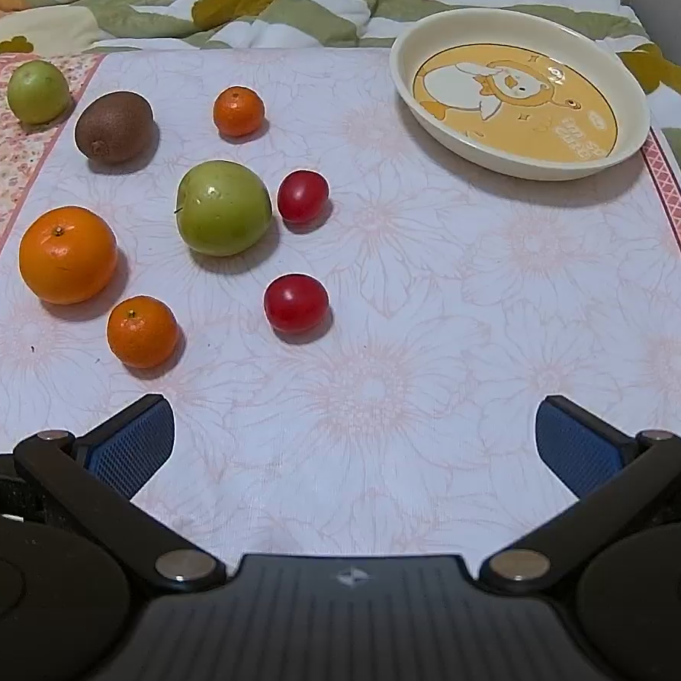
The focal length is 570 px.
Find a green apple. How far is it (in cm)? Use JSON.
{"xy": [221, 210], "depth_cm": 30.0}
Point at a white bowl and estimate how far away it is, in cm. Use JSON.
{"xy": [454, 28], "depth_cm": 44.6}
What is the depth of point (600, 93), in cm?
42.8
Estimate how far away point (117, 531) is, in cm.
6.3
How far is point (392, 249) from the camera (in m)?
0.338
